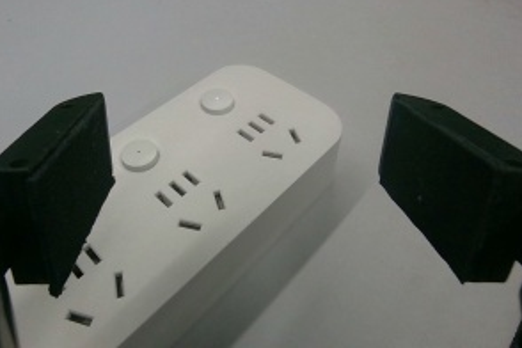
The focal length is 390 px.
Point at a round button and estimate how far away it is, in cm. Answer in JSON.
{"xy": [141, 153], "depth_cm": 15.1}
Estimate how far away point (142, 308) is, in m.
0.112
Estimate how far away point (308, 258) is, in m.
0.151
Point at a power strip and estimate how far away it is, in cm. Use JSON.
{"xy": [224, 160], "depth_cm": 14.9}
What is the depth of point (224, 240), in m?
0.126
